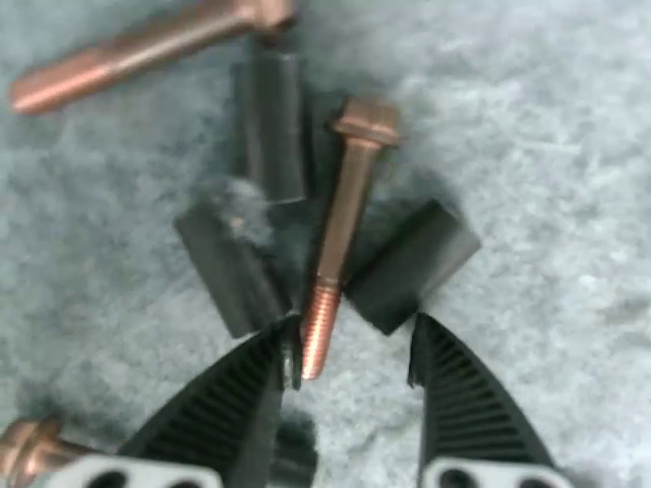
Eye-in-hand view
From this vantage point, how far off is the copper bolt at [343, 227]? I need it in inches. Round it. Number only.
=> 4
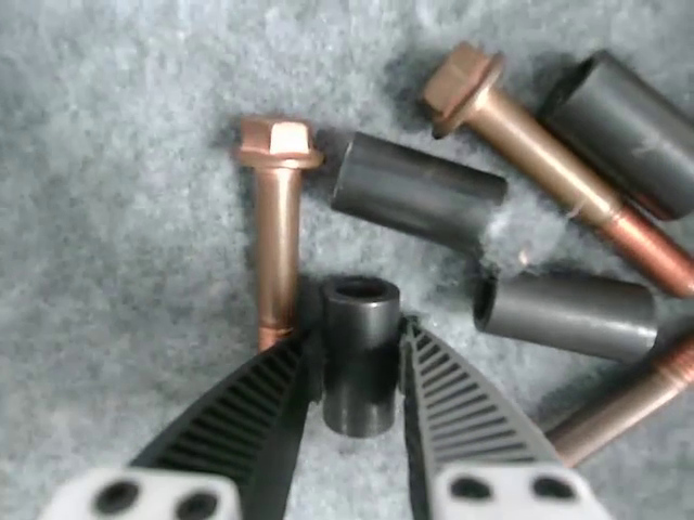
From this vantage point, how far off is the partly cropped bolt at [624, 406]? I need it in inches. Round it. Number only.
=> 4
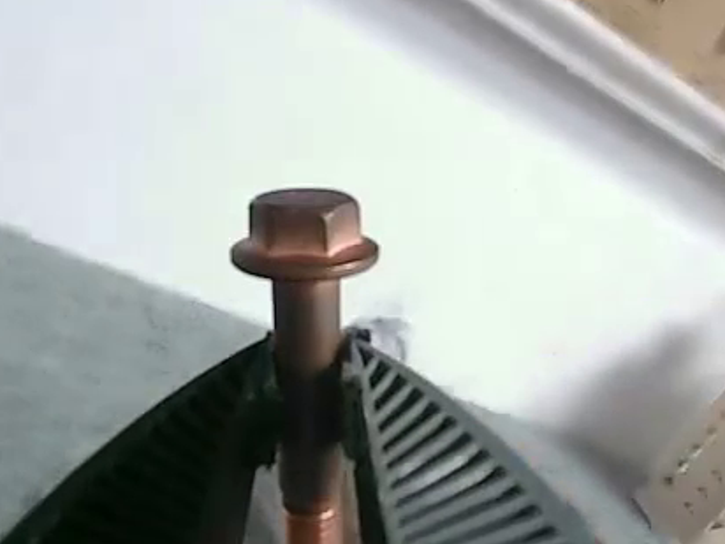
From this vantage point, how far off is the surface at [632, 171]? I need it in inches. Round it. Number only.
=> 22
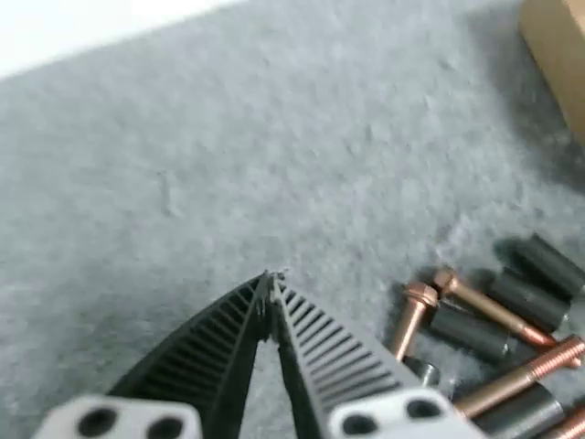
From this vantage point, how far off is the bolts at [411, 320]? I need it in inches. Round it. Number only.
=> 8
